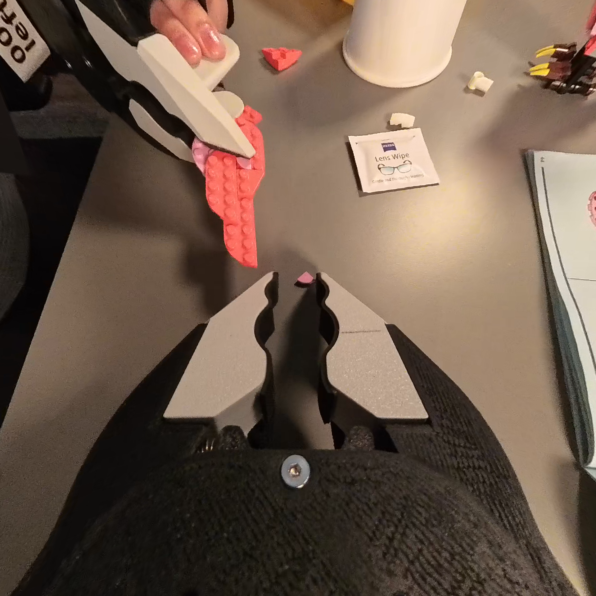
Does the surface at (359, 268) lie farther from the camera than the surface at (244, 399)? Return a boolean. True
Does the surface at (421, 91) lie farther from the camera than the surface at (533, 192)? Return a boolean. True
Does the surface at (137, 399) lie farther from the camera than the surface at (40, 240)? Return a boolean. False
